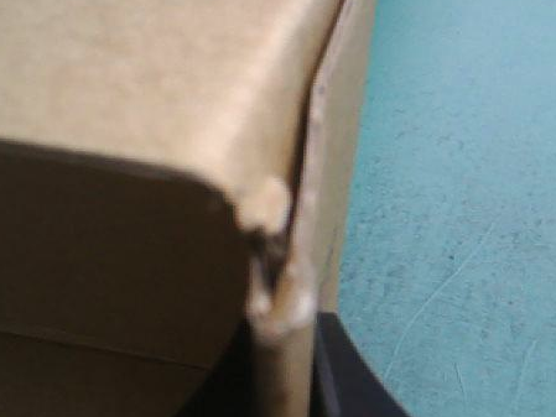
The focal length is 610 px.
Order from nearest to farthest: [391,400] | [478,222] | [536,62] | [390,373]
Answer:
[391,400]
[390,373]
[478,222]
[536,62]

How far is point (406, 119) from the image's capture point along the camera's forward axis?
0.34m

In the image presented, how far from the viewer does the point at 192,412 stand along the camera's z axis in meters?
0.08

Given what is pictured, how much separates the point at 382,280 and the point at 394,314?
17 millimetres

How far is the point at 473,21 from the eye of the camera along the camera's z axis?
15.15 inches

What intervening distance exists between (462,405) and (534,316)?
53 millimetres

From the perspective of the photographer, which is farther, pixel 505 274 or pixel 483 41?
pixel 483 41

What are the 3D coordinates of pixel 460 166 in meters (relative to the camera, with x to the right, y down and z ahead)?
(0.093, -0.022, 0.314)

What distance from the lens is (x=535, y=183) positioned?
30.6cm

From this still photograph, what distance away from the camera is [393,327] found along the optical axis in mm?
261

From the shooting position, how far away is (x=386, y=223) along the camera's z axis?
29.3 centimetres

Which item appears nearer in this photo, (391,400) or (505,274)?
(391,400)

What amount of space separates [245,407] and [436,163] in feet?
0.82

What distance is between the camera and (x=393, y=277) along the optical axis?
0.28 meters

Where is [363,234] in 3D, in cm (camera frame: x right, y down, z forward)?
(4.0, 1.2, 28.9)

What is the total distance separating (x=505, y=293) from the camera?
0.27m

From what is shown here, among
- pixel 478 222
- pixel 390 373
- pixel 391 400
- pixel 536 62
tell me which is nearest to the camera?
pixel 391 400

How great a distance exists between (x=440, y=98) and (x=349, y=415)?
28.8cm

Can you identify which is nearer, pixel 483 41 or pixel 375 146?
pixel 375 146

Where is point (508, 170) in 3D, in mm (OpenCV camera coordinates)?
(117, -20, 312)

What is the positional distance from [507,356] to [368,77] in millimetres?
177

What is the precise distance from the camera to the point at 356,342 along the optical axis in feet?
0.84

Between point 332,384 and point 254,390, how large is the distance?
1.2 centimetres
